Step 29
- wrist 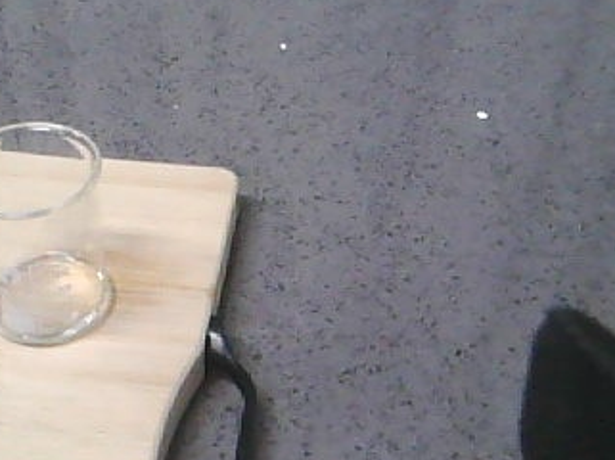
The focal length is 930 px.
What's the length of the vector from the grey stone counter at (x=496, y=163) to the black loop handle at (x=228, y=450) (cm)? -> Approximately 20 cm.
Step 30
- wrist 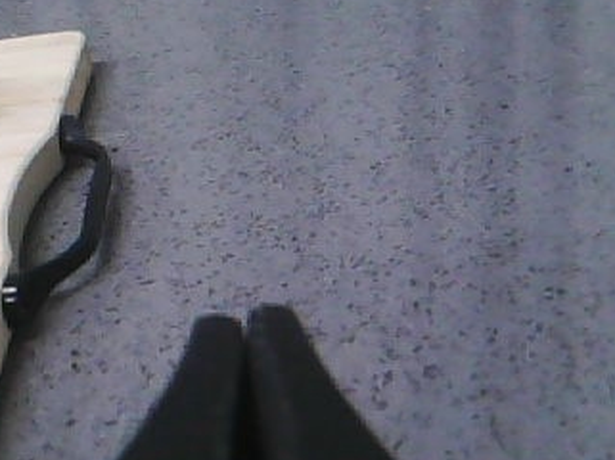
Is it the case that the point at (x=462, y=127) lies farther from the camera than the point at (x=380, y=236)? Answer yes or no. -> Yes.
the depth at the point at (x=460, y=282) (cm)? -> Approximately 26 cm.
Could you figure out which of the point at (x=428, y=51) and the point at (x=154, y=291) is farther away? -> The point at (x=428, y=51).
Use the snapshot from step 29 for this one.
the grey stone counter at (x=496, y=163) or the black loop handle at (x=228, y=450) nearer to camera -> The black loop handle.
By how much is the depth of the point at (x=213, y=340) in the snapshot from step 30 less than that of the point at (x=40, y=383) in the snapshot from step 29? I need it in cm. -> 20 cm.
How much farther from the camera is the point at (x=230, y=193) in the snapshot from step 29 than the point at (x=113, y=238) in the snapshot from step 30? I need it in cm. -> 9 cm.
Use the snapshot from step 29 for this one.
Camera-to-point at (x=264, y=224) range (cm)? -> Approximately 40 cm.
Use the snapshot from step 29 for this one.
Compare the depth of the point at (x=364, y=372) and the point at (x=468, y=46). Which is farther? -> The point at (x=468, y=46).
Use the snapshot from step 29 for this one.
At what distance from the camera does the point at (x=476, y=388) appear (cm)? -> Approximately 34 cm.
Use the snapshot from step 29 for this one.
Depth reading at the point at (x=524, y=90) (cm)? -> Approximately 49 cm.
